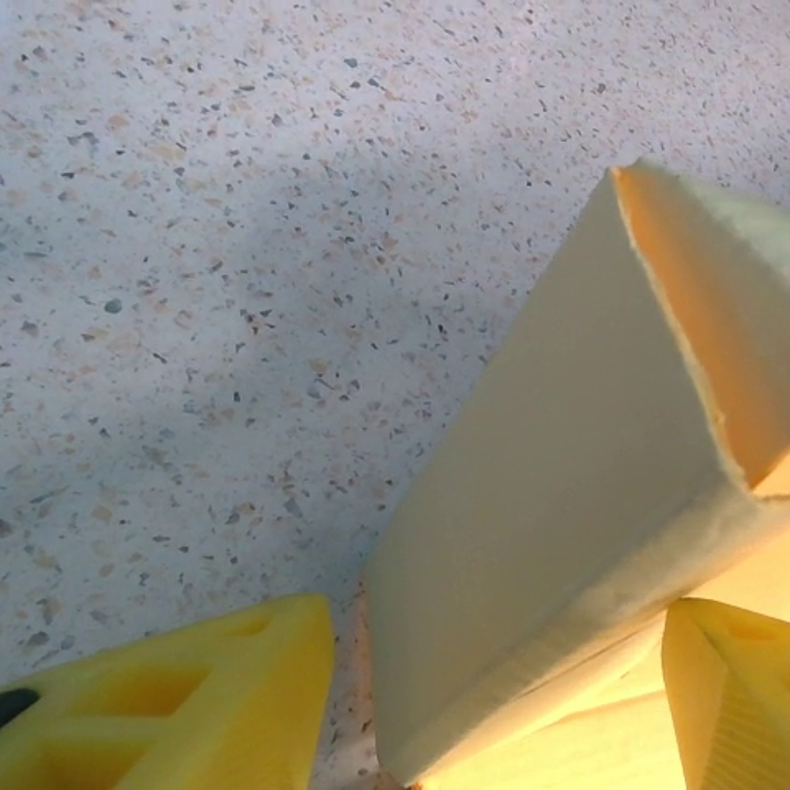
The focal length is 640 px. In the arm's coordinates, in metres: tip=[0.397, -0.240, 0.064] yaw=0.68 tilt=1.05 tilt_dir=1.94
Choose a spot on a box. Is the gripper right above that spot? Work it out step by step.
Box: at (570, 496)
Spot straight below the gripper: (495, 629)
Offset right in the image ≈ -0.003 m
Offset up in the image ≈ 0.012 m
Image right, in the arm's axes = (cos(yaw), sin(yaw)) = (cos(0.68), sin(0.68)) = (0.778, 0.629)
Image up, in the arm's axes = (-sin(yaw), cos(yaw)) = (-0.629, 0.778)
Move = offset right · image right + offset up · image up = -0.003 · (0.778, 0.629) + 0.012 · (-0.629, 0.778) = (-0.010, 0.007) m
New position = tip + move = (0.397, -0.240) + (-0.010, 0.007) = (0.387, -0.233) m
Length of the move = √((-0.010)² + 0.007²) = 0.012 m
Lined up (within 0.02 m)? 0.012 < 0.02, so yes
